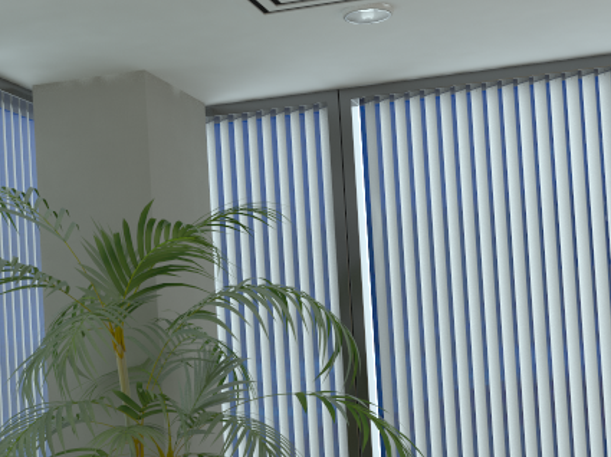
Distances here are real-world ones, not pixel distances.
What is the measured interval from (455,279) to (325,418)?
1.01 meters

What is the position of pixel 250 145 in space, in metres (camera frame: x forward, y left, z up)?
(7.02, 0.30, 0.45)

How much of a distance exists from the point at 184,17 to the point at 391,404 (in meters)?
2.36

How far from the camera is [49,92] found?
6.32 m

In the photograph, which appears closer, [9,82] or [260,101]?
[9,82]

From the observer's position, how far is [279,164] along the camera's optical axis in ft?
22.9

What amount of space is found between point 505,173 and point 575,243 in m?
0.52

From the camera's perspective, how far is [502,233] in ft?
21.5

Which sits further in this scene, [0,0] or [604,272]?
[604,272]

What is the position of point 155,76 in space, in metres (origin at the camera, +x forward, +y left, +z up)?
(6.31, 0.73, 0.74)

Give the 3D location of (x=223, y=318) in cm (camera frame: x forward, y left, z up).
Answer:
(693, 45, -49)

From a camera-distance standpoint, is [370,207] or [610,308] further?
[370,207]

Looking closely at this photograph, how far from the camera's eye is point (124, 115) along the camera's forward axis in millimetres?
6186

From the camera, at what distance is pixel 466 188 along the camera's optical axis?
21.8 feet

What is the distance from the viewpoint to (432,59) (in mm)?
6308

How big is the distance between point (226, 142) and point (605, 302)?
2.23 meters

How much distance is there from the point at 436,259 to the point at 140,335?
5.37 ft

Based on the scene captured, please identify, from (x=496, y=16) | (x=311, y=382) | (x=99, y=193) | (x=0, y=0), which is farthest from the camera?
(x=311, y=382)

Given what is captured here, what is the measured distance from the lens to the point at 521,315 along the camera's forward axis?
21.3 feet

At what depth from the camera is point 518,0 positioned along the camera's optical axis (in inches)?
214

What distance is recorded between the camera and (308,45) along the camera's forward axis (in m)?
5.93

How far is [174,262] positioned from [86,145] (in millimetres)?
704

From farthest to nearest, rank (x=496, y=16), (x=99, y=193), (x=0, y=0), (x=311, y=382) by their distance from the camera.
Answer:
(x=311, y=382)
(x=99, y=193)
(x=496, y=16)
(x=0, y=0)
